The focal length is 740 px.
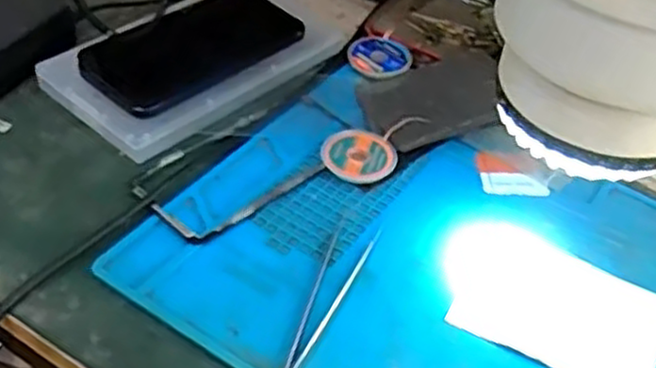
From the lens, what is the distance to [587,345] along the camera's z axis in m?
0.38

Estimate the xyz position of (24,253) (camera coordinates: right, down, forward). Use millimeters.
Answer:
(-160, 37, 395)

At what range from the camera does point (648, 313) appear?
1.292 ft

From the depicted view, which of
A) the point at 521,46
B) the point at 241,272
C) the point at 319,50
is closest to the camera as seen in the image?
the point at 521,46

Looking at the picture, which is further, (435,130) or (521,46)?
(435,130)

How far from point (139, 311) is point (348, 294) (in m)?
0.11

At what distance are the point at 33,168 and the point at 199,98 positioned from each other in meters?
0.11

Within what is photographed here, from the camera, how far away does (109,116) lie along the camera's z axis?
1.505 feet

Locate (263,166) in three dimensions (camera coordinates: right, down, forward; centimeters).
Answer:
(-4.0, -1.1, 45.6)

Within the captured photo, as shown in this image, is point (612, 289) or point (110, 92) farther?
point (110, 92)

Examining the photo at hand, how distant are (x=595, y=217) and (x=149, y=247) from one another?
264 mm

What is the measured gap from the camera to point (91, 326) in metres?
0.37

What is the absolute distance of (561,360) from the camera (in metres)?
0.37

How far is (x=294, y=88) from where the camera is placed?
0.51m

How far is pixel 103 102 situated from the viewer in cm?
46.8

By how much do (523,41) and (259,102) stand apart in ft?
0.78

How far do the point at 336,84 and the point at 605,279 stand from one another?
219 mm

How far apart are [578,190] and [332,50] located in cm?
19.6

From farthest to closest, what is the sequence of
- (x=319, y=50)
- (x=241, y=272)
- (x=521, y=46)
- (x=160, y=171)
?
(x=319, y=50) → (x=160, y=171) → (x=241, y=272) → (x=521, y=46)

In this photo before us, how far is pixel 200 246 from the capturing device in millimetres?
406

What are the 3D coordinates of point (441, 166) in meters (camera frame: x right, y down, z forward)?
(0.072, -0.011, 0.466)

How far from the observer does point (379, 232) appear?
0.42m
